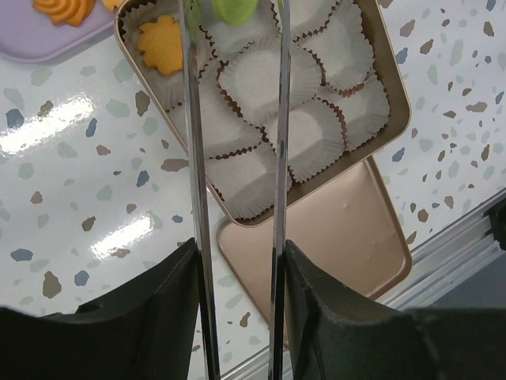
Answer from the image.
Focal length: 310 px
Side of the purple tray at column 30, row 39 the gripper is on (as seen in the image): right
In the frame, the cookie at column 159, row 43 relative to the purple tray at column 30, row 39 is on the right.
